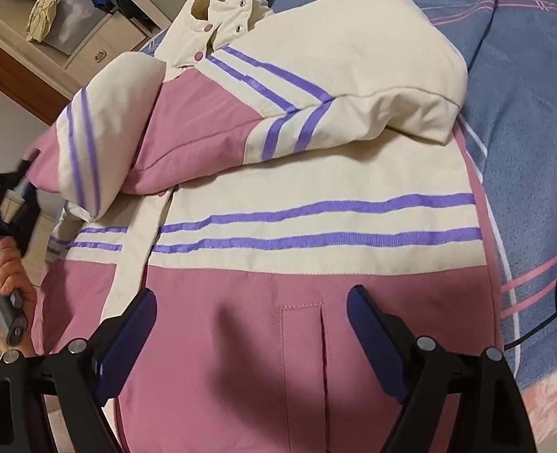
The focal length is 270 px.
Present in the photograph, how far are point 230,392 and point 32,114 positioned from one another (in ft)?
7.96

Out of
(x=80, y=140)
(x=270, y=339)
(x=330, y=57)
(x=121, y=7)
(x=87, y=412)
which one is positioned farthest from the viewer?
(x=121, y=7)

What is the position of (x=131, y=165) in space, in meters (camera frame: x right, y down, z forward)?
(-0.154, -0.063, 0.248)

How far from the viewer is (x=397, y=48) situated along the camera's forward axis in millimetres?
137

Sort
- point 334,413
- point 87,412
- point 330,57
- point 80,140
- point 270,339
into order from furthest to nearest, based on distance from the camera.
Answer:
point 80,140 → point 330,57 → point 270,339 → point 334,413 → point 87,412

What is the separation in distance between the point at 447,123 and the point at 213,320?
18.7cm

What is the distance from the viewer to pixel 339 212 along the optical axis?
15.3cm

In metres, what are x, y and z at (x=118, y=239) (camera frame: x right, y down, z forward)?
(-0.169, 0.015, 0.249)

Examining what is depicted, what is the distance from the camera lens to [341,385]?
115mm

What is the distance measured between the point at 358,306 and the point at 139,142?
0.841 feet

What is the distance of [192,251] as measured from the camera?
0.636 ft

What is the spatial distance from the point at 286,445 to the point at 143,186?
9.94 inches

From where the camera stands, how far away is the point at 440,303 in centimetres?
11.2

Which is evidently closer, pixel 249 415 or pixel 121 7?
pixel 249 415

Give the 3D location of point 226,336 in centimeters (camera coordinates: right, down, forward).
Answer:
(-3.0, 6.6, 14.9)

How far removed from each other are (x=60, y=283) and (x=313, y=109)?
0.37 metres

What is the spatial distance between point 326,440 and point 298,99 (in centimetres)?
20.4

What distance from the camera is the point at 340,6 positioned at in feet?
0.61

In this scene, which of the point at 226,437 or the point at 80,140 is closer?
the point at 226,437

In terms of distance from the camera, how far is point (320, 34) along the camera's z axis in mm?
180

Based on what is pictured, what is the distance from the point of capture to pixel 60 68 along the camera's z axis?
2.606 ft

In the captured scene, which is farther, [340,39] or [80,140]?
[80,140]

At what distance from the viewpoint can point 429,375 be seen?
0.199 feet
